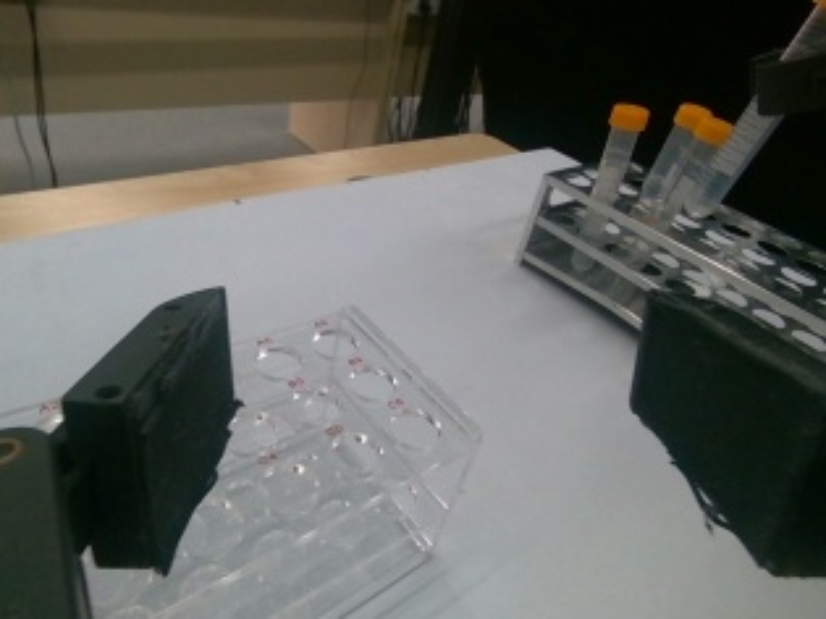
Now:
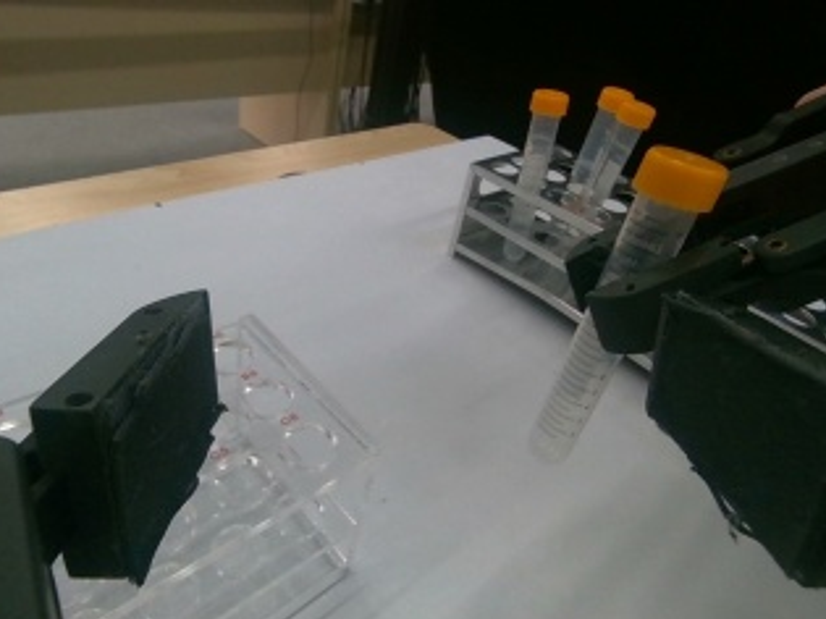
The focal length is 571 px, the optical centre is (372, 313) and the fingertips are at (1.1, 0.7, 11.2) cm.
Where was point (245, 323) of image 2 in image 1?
[347, 313]
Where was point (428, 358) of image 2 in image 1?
[500, 359]
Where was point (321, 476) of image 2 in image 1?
[426, 458]
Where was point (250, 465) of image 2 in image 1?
[360, 444]
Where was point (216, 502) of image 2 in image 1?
[312, 481]
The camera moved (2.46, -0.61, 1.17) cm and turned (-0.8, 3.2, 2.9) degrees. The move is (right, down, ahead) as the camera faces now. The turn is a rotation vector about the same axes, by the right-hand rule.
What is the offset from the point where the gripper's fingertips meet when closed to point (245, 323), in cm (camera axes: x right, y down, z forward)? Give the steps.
Match in image 1: (347, 313)
Lens distortion: small
With the camera's turn undone = (347, 313) rotated by (0.8, -3.2, -2.9) degrees = (315, 307)
Parallax in x = 315 - 245 = 70 px
Pixels from centre = 315 - 372 = -57 px
Depth = (focal length * move right - pixels from centre * move ahead) / parallax = (571 * 2.46 - (-57) * 1.17) / 70 = (1404.66 - (-66.69)) / 70 = 1471.35 / 70 = 21.0 cm
Right of the camera = (x - centre x) * depth / focal length = (245 - 372) * 21.0 / 571 = -4.7 cm
Down from the camera = (y - centre y) * depth / focal length = (323 - 313) * 21.0 / 571 = 0.4 cm
Offset = (right, down, depth) - fingertips = (-4.7, 0.4, 21.0) - (1.1, 0.7, 11.2) = (-5.8, -0.3, 9.8) cm
Would closing now pinch that exact spot? no
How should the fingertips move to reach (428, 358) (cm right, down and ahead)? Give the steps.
Match in image 1: (500, 359)
Lens distortion: small
With the camera's turn undone = (500, 359) rotated by (0.8, -3.2, -2.9) degrees = (469, 345)
Parallax in x = 469 - 428 = 41 px
Pixels from centre = 469 - 372 = 97 px
Depth = (focal length * move right - pixels from centre * move ahead) / parallax = (571 * 2.46 - 97 * 1.17) / 41 = (1404.66 - 113.49) / 41 = 1291.17 / 41 = 31.5 cm
Right of the camera = (x - centre x) * depth / focal length = (428 - 372) * 31.5 / 571 = 3.1 cm
Down from the camera = (y - centre y) * depth / focal length = (358 - 313) * 31.5 / 571 = 2.5 cm
Offset = (right, down, depth) - fingertips = (3.1, 2.5, 31.5) - (1.1, 0.7, 11.2) = (2.0, 1.8, 20.3) cm
Would closing now pinch that exact spot? no
